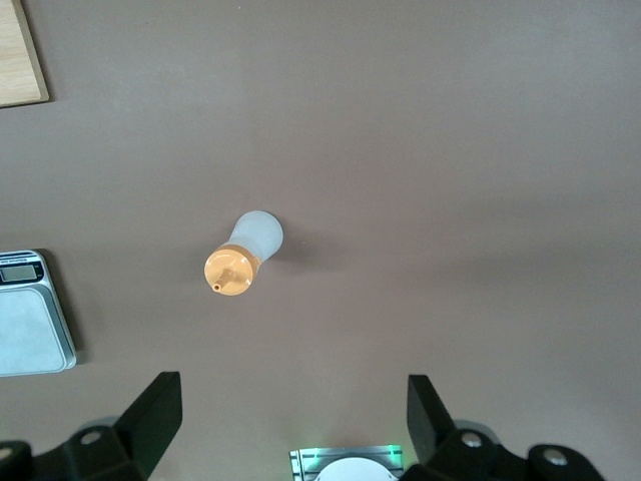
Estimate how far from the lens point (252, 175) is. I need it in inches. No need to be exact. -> About 21 in from the camera.
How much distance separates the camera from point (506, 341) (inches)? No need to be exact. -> That's 24 in.
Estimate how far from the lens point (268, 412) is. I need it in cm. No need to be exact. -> Estimated at 66 cm.
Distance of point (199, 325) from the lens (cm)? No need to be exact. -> I'd estimate 61 cm.
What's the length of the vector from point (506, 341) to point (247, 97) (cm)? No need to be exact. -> About 52 cm, straight-line.
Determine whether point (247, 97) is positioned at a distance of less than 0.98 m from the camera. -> Yes.
